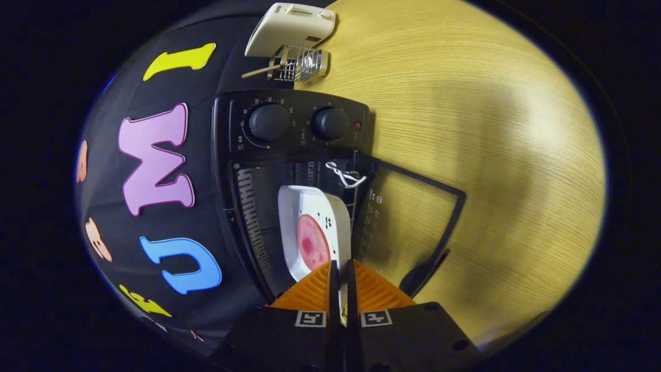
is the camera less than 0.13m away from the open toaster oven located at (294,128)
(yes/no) No.
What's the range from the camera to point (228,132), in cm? About 13.0cm.
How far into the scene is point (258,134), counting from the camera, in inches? About 5.4in.
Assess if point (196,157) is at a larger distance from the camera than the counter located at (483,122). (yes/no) Yes.
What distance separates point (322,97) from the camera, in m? About 0.167m.
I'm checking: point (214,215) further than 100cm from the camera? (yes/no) No.
